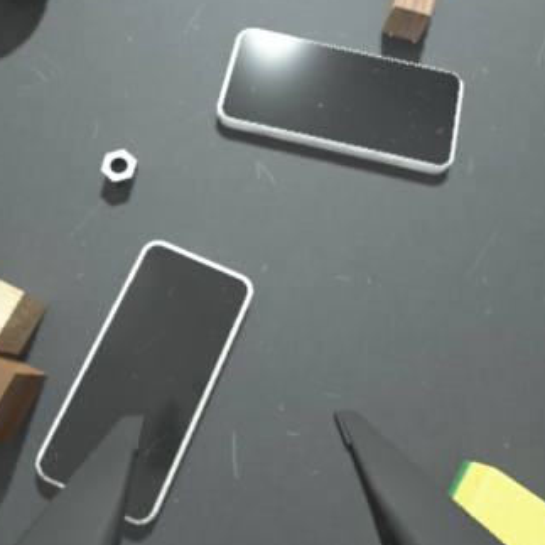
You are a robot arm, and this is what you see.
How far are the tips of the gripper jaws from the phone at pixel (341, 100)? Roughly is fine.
About 23 centimetres from the phone at pixel (341, 100).
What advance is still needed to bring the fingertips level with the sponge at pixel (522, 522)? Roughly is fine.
1 centimetre from the fingertips.
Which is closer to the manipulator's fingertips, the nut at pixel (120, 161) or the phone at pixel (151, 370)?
The phone — that one's closer.
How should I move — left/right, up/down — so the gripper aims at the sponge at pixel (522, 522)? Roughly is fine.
15 centimetres right and 8 centimetres down, then it's aligned.
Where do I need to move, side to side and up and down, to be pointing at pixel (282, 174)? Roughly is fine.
Just 4 centimetres right and 6 centimetres up.
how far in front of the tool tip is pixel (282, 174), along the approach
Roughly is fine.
Looks like 16 centimetres.
